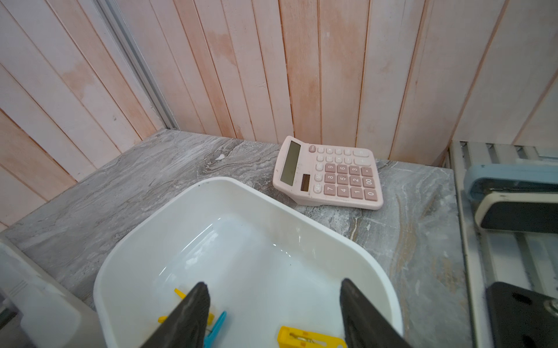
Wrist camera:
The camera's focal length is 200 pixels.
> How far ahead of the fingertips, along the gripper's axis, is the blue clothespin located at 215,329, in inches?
Approx. 1.6 inches.
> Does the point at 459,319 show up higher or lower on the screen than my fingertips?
Lower.
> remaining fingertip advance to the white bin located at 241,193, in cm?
Approx. 14.0 centimetres.
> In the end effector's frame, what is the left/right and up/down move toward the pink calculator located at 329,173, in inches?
Right: 3.1 inches, down: 1.3 inches.
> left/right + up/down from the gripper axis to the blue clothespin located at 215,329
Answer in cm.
Left: 5.4 centimetres, down: 11.2 centimetres.
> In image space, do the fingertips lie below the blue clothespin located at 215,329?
No.
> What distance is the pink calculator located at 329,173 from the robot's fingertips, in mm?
Approx. 210 millimetres.
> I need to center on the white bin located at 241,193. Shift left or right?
Left.
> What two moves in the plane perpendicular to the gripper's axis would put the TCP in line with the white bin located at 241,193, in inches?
Left: 1.5 inches, down: 1.3 inches.
